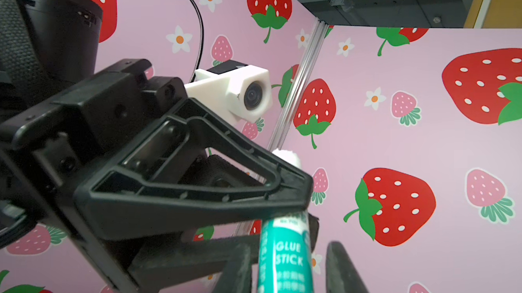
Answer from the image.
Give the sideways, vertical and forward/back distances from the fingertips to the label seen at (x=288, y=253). 0.0 cm left, 1.2 cm up and 0.7 cm back in the gripper frame.
